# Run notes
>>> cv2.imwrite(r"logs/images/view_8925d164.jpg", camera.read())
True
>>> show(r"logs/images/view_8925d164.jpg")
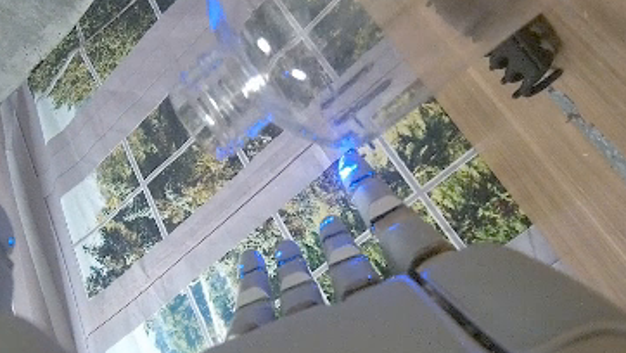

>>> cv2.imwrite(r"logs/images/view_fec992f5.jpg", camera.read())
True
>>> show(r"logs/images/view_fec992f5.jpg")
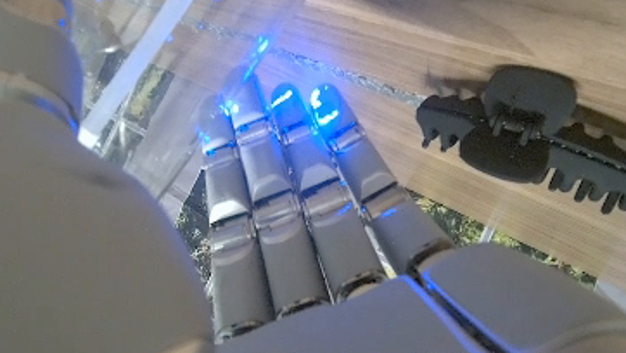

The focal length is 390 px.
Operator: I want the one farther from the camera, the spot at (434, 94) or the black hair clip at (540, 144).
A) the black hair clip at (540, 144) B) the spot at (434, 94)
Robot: B
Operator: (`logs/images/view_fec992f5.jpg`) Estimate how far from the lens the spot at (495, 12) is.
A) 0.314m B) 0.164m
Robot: B
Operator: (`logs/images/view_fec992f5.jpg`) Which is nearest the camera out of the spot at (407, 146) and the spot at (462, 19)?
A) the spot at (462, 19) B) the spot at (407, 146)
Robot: A
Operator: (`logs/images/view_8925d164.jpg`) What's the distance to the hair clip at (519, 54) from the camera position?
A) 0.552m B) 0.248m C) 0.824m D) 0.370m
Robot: B
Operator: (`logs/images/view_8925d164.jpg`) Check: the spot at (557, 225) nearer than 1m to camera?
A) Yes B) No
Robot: A
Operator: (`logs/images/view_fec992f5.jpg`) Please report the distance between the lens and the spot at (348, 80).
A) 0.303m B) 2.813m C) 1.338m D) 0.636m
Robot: A
